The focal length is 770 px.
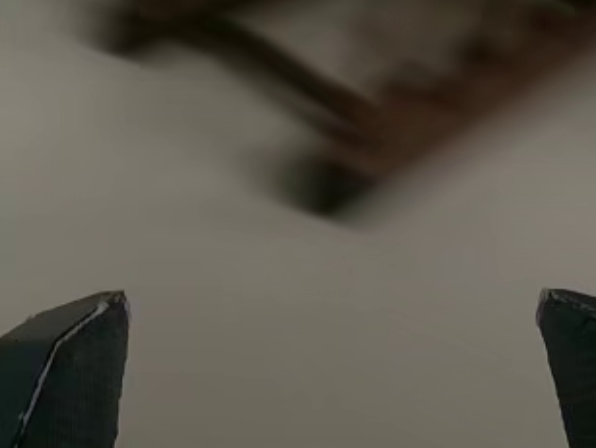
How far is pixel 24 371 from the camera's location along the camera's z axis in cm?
7.2

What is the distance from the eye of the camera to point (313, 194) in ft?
0.769

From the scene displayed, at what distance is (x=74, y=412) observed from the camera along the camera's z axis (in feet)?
0.255

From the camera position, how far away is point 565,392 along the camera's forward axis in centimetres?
10.0

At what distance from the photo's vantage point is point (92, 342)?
8.6cm

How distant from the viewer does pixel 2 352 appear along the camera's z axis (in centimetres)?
7.5

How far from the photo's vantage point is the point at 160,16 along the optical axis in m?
0.276
